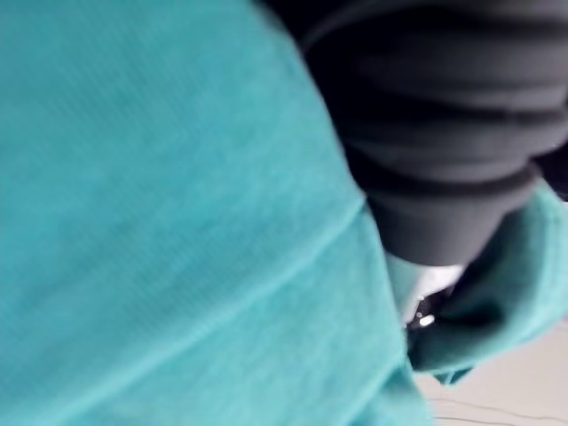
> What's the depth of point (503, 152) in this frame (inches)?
2.2
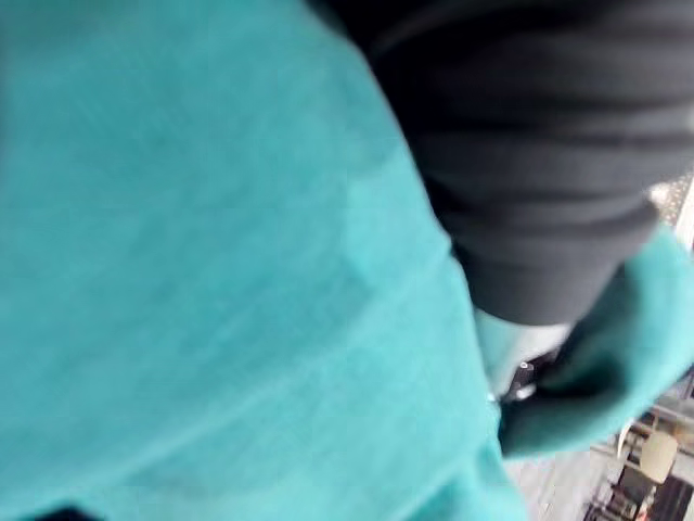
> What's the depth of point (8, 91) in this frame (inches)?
1.9
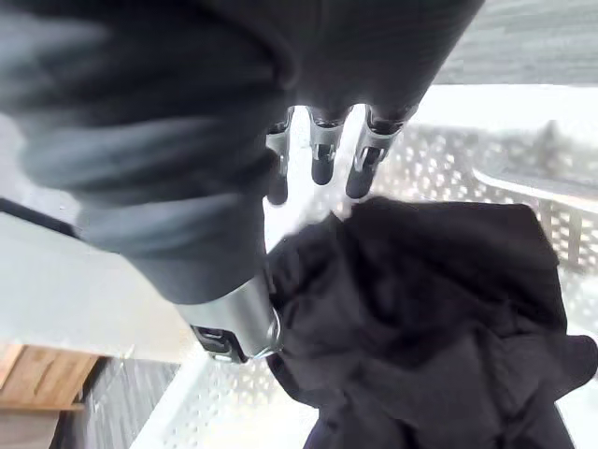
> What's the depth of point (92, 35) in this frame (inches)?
1.3
